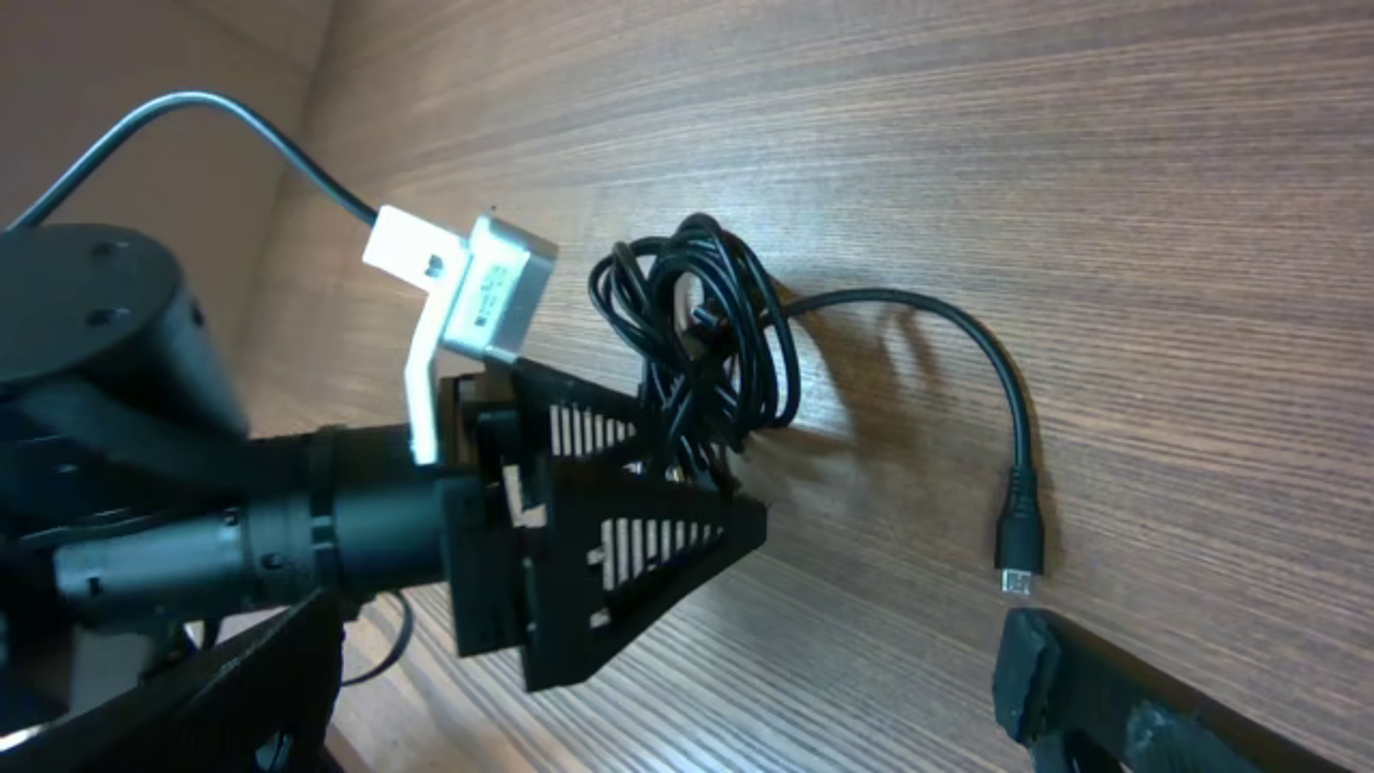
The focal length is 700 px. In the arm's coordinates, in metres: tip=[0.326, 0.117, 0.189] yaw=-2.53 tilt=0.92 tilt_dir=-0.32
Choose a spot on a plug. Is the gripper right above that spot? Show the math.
Plug: pixel (1018, 524)
Where the gripper would land: (1026, 599)
Offset right in the image ≈ 0.003 m
Offset up in the image ≈ 0.026 m
Image right, in the arm's axes = (cos(yaw), sin(yaw)) = (cos(-2.53), sin(-2.53)) = (-0.819, -0.574)
Image up, in the arm's axes = (-sin(yaw), cos(yaw)) = (0.574, -0.819)
Move = offset right · image right + offset up · image up = 0.003 · (-0.819, -0.574) + 0.026 · (0.574, -0.819) = (0.012, -0.023) m
Goal = tip + move = (0.326, 0.117) + (0.012, -0.023) = (0.338, 0.094) m
Length of the move = √(0.012² + (-0.023)²) = 0.026 m
Lined up (within 0.02 m)? 0.026 ≥ 0.02, so no
